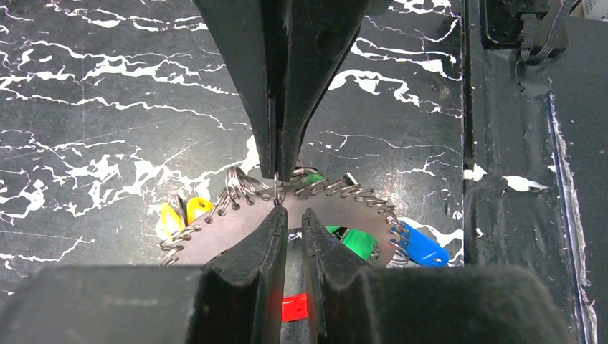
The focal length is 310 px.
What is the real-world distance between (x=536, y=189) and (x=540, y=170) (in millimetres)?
18

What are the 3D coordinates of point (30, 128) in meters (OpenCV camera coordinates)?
(-0.225, -0.039, 0.257)

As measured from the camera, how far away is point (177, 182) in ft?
0.77

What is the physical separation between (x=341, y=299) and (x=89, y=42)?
35.2 centimetres

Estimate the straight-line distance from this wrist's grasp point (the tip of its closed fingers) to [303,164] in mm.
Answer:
93

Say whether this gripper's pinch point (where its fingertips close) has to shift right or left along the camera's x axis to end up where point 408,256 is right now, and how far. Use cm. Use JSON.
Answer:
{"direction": "right", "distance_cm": 7.2}

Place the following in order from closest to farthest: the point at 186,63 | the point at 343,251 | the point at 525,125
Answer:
the point at 343,251 → the point at 525,125 → the point at 186,63

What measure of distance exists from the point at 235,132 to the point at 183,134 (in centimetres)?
4.3

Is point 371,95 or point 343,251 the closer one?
point 343,251

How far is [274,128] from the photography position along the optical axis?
4.52 inches

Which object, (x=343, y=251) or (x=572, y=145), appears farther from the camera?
(x=572, y=145)

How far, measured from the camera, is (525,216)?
22.1 cm

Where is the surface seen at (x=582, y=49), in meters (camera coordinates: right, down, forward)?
(0.254, -0.112, 0.274)

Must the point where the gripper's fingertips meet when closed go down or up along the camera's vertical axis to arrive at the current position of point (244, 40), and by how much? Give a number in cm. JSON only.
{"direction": "up", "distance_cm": 5.5}

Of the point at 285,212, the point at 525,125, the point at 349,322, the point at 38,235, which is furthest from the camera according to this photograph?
the point at 525,125

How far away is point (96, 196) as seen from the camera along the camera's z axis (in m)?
0.23

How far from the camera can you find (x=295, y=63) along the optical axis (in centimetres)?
8.9

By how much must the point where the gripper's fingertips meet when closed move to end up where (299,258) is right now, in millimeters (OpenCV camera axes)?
(3, 39, 63)

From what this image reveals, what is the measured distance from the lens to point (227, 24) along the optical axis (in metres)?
0.08

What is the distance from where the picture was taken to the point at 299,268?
0.21 m

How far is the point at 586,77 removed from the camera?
0.26m

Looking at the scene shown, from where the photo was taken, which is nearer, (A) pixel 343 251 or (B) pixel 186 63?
(A) pixel 343 251

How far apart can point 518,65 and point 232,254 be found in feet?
1.01

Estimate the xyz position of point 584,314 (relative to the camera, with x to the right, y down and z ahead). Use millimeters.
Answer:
(181, 88, 194)

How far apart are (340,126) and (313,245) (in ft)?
0.56

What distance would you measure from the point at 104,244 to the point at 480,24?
0.37 m

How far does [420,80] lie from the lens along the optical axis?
0.27 metres
